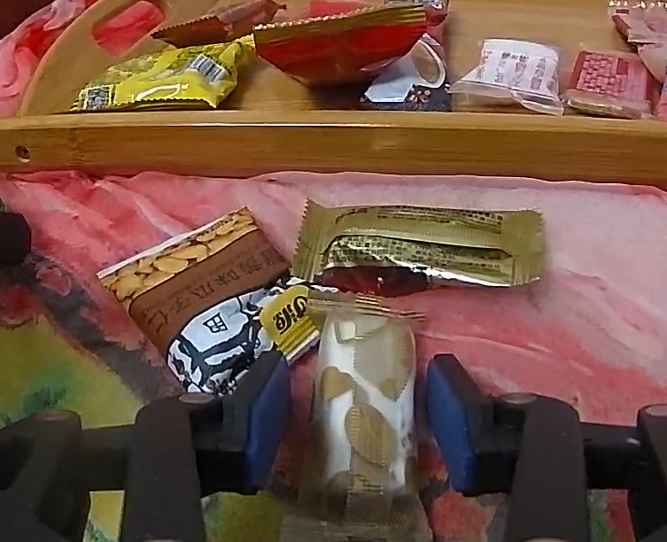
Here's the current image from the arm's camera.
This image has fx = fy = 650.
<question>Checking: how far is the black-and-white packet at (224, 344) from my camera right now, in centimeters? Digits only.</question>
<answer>17.4</answer>
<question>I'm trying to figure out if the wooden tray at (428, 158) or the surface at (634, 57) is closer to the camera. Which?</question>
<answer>wooden tray at (428, 158)</answer>
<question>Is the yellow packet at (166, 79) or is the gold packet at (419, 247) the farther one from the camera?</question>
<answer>yellow packet</answer>
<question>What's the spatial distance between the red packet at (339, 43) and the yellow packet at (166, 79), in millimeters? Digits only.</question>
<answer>78</answer>
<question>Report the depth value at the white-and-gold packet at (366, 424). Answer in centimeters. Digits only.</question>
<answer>13.4</answer>
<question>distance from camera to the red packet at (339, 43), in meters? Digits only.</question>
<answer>0.239</answer>
